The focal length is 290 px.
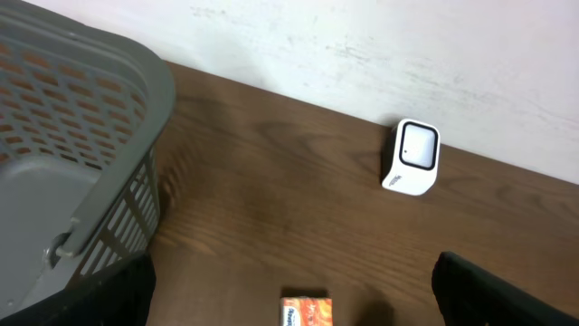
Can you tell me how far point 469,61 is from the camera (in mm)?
488

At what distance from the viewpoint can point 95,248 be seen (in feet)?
0.83

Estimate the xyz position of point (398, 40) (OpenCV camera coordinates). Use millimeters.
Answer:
(176, -203, 483)

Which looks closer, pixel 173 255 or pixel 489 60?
pixel 173 255

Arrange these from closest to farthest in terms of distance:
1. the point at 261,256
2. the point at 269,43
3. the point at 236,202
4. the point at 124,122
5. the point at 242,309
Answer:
the point at 124,122 → the point at 242,309 → the point at 261,256 → the point at 236,202 → the point at 269,43

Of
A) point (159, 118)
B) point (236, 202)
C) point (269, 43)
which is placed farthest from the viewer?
point (269, 43)

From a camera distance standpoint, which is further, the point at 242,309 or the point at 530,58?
the point at 530,58

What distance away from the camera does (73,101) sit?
1.038ft

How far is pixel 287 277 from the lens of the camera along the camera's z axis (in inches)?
17.79

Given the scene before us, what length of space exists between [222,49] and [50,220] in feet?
1.30

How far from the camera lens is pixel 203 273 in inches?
16.89

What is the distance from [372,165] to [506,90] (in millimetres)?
269

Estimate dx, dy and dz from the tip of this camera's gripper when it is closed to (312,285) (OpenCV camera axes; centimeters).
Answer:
(3.3, 15.5, 35.8)

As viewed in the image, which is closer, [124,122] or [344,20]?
[124,122]

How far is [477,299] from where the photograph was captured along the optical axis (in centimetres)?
7.5

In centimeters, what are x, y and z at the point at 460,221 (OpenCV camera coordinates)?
(33.1, 11.3, 57.1)

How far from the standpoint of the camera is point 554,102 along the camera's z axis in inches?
20.66

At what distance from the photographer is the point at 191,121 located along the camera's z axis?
55.2cm

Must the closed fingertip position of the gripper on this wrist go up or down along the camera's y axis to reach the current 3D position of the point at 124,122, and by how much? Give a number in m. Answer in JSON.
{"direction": "up", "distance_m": 0.079}

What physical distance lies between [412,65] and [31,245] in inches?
25.34

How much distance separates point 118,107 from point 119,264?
276 mm

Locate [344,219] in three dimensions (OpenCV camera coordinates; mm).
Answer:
(92, 99, 520)

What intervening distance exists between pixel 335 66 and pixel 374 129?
171mm

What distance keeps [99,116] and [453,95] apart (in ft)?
1.88

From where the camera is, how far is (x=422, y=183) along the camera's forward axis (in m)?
0.54

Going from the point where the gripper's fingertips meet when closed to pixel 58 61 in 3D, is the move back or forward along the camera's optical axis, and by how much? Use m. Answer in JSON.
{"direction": "forward", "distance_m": 0.175}

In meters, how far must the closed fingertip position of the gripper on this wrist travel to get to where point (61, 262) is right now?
0.16
